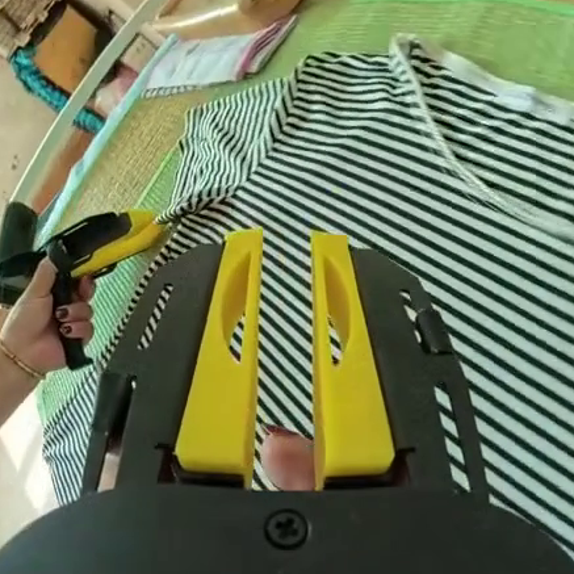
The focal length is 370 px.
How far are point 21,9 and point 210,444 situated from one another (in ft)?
7.997

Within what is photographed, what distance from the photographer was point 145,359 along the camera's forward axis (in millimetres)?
77

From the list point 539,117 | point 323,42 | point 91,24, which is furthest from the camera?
point 91,24

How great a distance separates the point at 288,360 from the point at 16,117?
136.10 inches

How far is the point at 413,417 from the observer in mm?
69

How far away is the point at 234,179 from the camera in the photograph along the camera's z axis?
332 mm

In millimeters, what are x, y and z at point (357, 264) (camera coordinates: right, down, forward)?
(20, -6, 102)

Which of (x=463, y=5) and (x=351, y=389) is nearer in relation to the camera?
(x=351, y=389)

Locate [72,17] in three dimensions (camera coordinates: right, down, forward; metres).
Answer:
(-1.352, -1.639, 1.641)

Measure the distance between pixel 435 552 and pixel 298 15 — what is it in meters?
0.538

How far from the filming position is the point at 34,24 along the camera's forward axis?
1420mm

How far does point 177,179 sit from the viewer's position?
0.398 metres

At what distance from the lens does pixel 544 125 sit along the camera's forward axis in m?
0.189

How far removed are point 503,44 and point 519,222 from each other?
16.2cm

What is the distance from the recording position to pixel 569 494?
13.3 centimetres

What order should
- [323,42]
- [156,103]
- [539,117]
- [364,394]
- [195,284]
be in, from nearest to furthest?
[364,394] < [195,284] < [539,117] < [323,42] < [156,103]

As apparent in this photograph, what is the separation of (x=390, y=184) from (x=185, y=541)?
241 mm

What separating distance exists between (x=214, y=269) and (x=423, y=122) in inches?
8.48

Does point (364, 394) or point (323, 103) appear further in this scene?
point (323, 103)

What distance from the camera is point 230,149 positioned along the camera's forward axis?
0.351 meters

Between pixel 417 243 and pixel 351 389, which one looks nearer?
pixel 351 389

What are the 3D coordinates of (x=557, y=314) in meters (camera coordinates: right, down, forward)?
(0.143, 0.018, 0.163)

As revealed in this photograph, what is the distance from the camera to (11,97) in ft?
7.400
